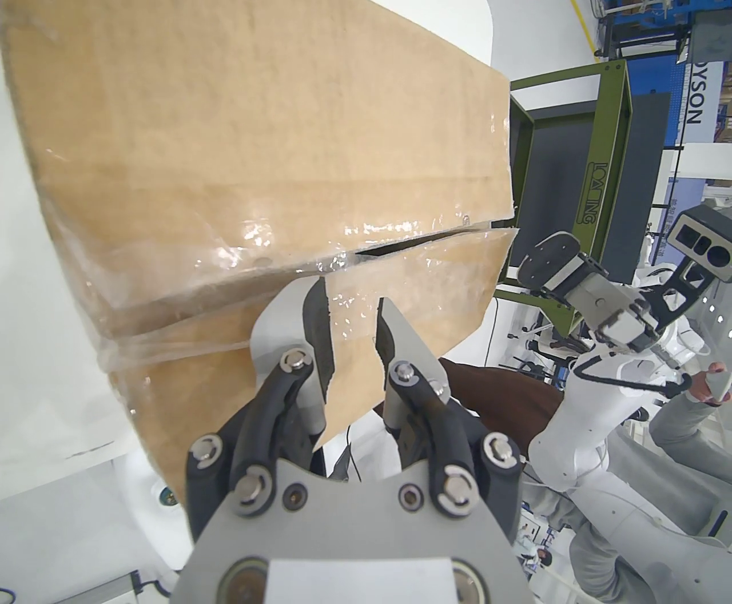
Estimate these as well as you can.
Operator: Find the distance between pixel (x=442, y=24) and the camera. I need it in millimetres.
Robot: Looks like 376 mm.
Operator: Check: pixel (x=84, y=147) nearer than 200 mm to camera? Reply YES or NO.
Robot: YES
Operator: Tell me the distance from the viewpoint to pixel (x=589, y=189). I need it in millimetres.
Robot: Estimated at 672 mm.
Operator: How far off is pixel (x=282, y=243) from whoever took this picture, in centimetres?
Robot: It's roughly 11.5 cm from the lens.
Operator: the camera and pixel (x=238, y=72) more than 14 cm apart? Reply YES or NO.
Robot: NO
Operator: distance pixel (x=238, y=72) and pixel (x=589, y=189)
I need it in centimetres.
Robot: Close to 89.9 cm.
